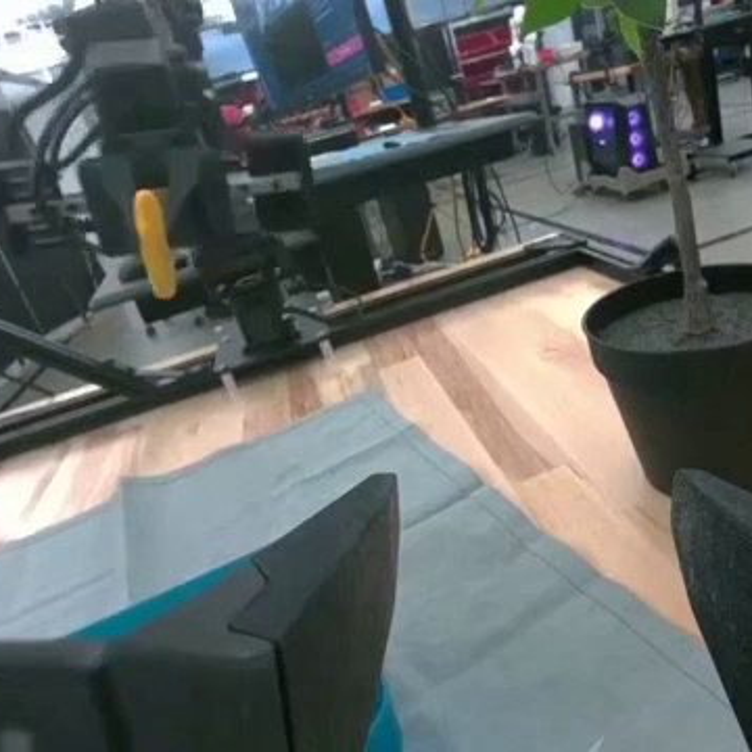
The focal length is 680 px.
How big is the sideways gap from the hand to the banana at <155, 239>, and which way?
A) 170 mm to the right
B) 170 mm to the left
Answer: B
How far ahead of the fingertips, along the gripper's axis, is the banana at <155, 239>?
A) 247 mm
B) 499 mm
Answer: A
